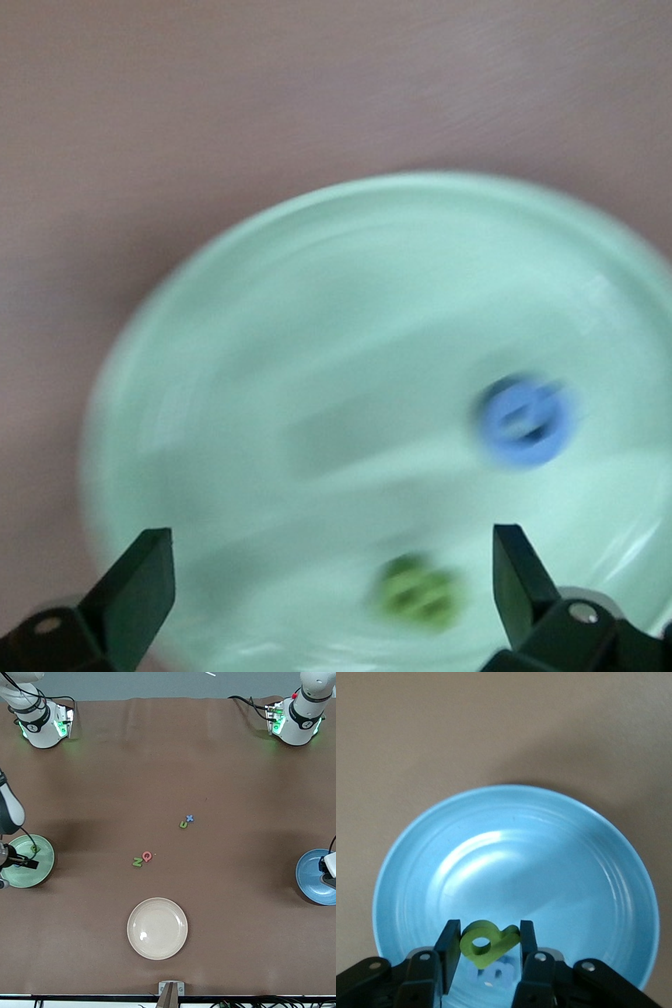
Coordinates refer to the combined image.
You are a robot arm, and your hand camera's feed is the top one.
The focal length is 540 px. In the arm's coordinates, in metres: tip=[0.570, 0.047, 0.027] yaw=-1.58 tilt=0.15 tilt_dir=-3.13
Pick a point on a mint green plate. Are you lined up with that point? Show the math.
Mint green plate: pixel (337, 308)
Spot straight below the gripper: (336, 487)
Error right in the picture ~ 0.002 m
Error up in the picture ~ 0.064 m
Picture right, in the arm's axes = (cos(yaw), sin(yaw)) = (cos(-1.58), sin(-1.58)) = (-0.009, -1.000)
Picture up, in the arm's axes = (-sin(yaw), cos(yaw)) = (1.000, -0.009)
Move = error right * picture right + error up * picture up = 0.002 * (-0.009, -1.000) + 0.064 * (1.000, -0.009) = (0.064, -0.003) m
New position = tip + move = (0.570, 0.047) + (0.064, -0.003) = (0.634, 0.044) m
Distance to move = sqrt(0.064**2 + (-0.003)**2) = 0.064 m
Lined up (within 0.02 m)? 0.064 >= 0.02, so no
